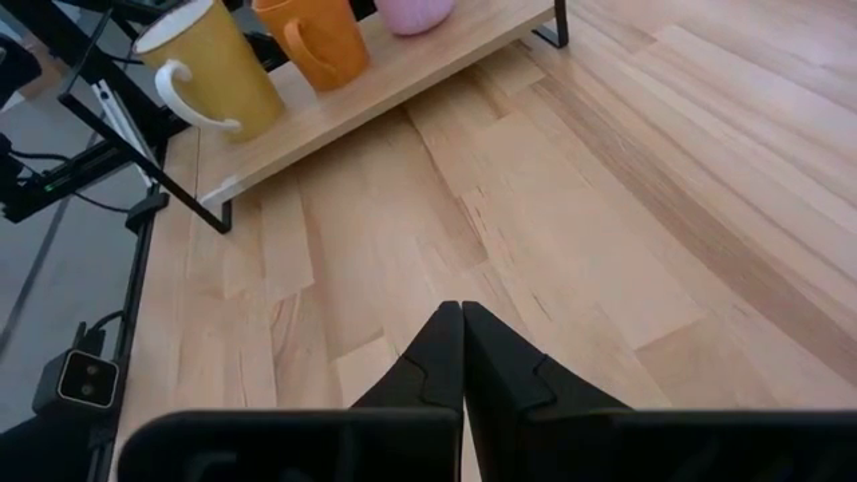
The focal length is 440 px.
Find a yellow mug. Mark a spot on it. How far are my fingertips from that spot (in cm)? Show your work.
Where the fingertips would meet: pixel (466, 319), depth: about 10.9 cm
Yellow mug: pixel (212, 82), depth: about 40.7 cm
Ahead = object depth - fingertip depth = 40.7 - 10.9 = 29.8 cm
Right of the fingertips: about -21.0 cm
Down from the fingertips: about -17.2 cm
Distance = sqrt(ahead^2 + right^2 + down^2) = sqrt(29.8^2 + (-21.0)^2 + (-17.2)^2) = 40.3 cm
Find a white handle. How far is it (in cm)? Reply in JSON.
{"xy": [174, 67], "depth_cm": 38.0}
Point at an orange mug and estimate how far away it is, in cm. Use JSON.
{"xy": [311, 26], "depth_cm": 39.8}
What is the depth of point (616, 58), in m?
0.40
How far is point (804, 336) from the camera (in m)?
0.23
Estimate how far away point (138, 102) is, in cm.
60.7
